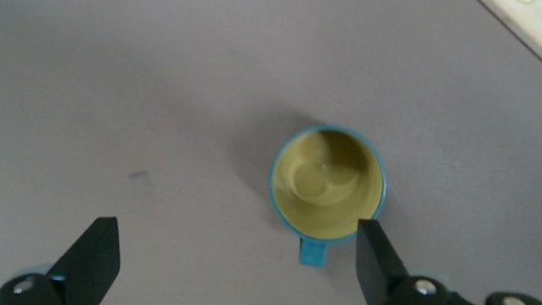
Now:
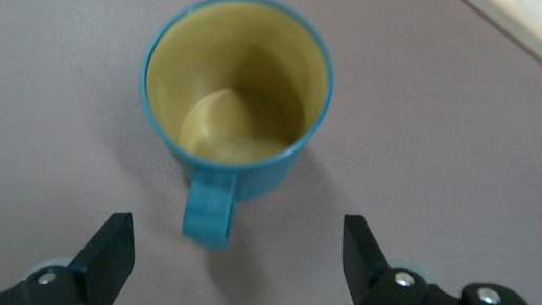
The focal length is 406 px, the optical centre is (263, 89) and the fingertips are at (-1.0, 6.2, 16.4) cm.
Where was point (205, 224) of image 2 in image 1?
[311, 259]
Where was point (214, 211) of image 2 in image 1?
[316, 255]
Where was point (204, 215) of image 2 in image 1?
[310, 256]
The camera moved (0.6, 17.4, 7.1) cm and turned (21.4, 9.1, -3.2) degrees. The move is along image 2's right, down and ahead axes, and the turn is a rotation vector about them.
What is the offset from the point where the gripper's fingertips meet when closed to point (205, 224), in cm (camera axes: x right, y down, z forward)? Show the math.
Match in image 1: (311, 259)
Lens distortion: small
With the camera's turn undone = (311, 259) rotated by (-21.4, -9.1, 3.2) degrees = (233, 483)
Parallax in y = 483 − 224 = 259 px
Pixels from centre = 483 − 89 = 394 px
Depth = (focal length × move down − pixels from centre × move ahead) ÷ parallax = (406 × 17.4 − 394 × 7.1) ÷ 259 = (7064.4 − 2797.4) ÷ 259 = 4267 ÷ 259 = 16.5 cm
Right of the camera = (x − centre x) × depth ÷ focal length = (205 − 263) × 16.5 ÷ 406 = -2.4 cm
Down from the camera = (y − centre y) × depth ÷ focal length = (224 − 89) × 16.5 ÷ 406 = 5.5 cm
From the fingertips = (right, down, depth) − fingertips = (-2.4, 5.5, 16.5) − (-1.0, 6.2, 16.4) = (-1.4, -0.7, 0.1) cm
Is that point where the fingertips would close? yes
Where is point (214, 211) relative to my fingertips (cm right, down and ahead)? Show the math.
Match in image 1: (316, 255)
Lens distortion: small
With the camera's turn undone = (316, 255) rotated by (-21.4, -9.1, 3.2) degrees = (239, 476)
Parallax in y = 476 − 211 = 265 px
Pixels from centre = 476 − 89 = 387 px
Depth = (focal length × move down − pixels from centre × move ahead) ÷ parallax = (406 × 17.4 − 387 × 7.1) ÷ 265 = (7064.4 − 2747.7) ÷ 265 = 4316.7 ÷ 265 = 16.3 cm
Right of the camera = (x − centre x) × depth ÷ focal length = (214 − 263) × 16.3 ÷ 406 = -2.0 cm
Down from the camera = (y − centre y) × depth ÷ focal length = (211 − 89) × 16.3 ÷ 406 = 4.9 cm
From the fingertips = (right, down, depth) − fingertips = (-2.0, 4.9, 16.3) − (-1.0, 6.2, 16.4) = (-1.0, -1.3, -0.1) cm
Is that point where the fingertips would close? maybe
